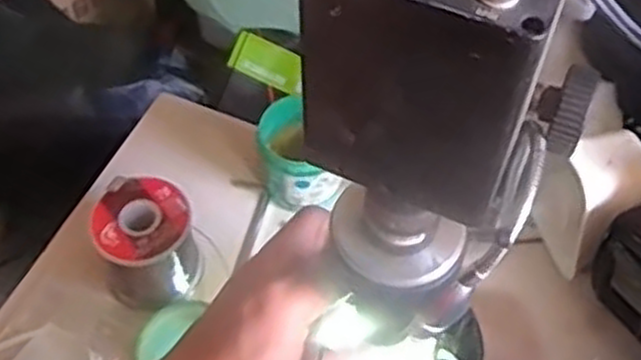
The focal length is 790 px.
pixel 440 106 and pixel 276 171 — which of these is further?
pixel 276 171

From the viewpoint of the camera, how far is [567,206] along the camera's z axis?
0.51 m

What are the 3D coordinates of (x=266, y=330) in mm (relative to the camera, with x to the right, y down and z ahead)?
(-26, 73, 393)

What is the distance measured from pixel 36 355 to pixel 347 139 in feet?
1.20

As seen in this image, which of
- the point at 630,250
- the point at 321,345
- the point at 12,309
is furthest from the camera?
the point at 12,309

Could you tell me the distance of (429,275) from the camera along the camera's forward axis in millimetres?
319

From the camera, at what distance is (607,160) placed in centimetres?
50.0

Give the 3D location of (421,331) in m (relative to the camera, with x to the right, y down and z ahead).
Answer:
(0.054, 0.081, 0.429)

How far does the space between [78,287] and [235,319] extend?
0.638ft

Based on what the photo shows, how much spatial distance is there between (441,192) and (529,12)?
0.260 ft

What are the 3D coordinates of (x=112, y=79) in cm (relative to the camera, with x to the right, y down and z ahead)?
(-22.5, -11.0, 86.2)

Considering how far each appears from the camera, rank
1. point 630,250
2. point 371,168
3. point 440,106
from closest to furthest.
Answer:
point 440,106 < point 371,168 < point 630,250

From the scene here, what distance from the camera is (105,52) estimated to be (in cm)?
86.7

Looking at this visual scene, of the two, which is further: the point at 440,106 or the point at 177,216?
the point at 177,216

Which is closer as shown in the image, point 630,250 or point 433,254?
point 433,254

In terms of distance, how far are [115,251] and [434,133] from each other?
0.32 metres

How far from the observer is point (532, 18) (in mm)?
185

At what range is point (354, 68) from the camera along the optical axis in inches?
8.77

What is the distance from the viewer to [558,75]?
3.391 ft

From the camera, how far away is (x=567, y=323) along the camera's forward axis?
0.54 meters

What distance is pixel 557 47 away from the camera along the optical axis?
1.00 m

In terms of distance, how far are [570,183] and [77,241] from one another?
34.1 cm

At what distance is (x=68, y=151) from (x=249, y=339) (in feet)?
1.74
